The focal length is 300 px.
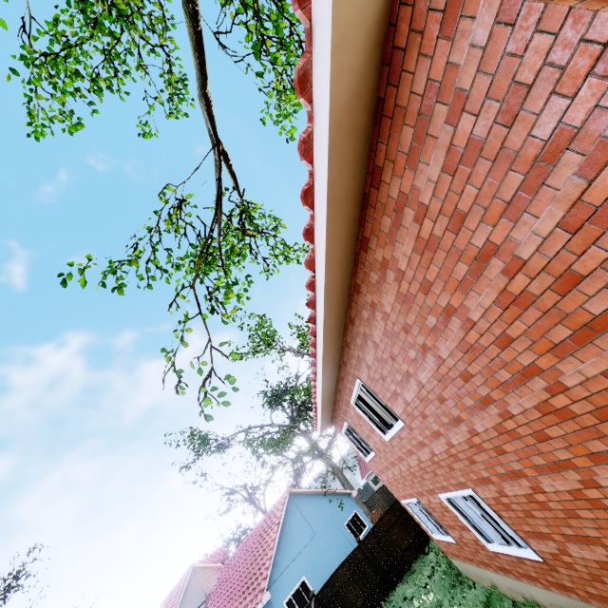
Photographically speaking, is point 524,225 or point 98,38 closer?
point 524,225

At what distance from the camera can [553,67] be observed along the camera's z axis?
1.81m

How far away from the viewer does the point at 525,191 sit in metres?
2.29

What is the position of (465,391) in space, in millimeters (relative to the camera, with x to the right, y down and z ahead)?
(2279, 1236, 4277)

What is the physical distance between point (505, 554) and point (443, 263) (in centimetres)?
703

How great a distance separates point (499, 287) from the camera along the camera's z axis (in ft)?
9.60

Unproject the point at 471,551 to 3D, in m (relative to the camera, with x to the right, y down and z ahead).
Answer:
(4.42, 6.52, 8.01)

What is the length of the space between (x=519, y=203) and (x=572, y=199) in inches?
13.0

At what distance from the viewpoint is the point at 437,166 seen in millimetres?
2723

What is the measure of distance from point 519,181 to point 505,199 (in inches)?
6.4

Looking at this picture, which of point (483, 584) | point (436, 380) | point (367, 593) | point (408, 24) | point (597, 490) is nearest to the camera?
point (408, 24)

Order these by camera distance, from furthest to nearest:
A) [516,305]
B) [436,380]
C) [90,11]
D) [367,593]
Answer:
[367,593]
[90,11]
[436,380]
[516,305]

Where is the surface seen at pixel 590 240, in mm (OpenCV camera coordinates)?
(2026, -447, 2150)

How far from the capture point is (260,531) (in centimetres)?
2095

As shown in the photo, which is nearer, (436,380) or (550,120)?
(550,120)

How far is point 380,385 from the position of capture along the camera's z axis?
649 centimetres

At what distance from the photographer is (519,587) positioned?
688 centimetres

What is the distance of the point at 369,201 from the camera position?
3.64 meters

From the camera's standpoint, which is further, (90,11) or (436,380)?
(90,11)

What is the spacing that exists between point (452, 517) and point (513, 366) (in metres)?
6.52

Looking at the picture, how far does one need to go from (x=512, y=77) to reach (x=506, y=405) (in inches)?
137

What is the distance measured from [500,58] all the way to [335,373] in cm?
705

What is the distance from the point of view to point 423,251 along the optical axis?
342cm
